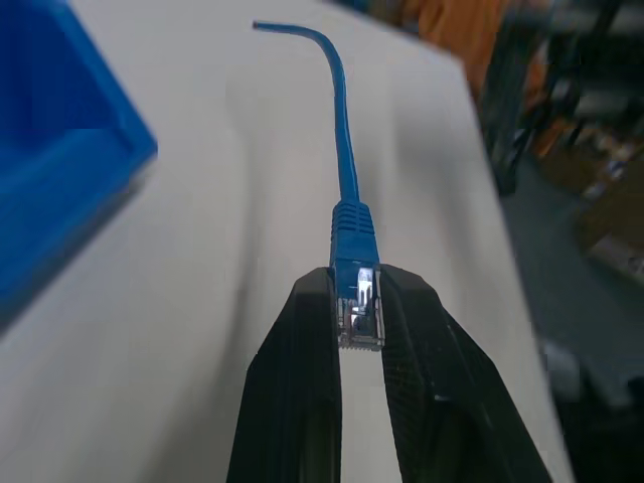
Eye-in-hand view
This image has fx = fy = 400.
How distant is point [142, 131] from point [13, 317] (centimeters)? They're about 9.1 centimeters apart.
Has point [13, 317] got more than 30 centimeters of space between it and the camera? No.
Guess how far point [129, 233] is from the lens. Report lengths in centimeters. Roughly 19.3 centimeters from the viewpoint.
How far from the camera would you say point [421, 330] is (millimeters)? Roughly 70 millimeters.
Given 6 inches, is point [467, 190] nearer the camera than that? No.
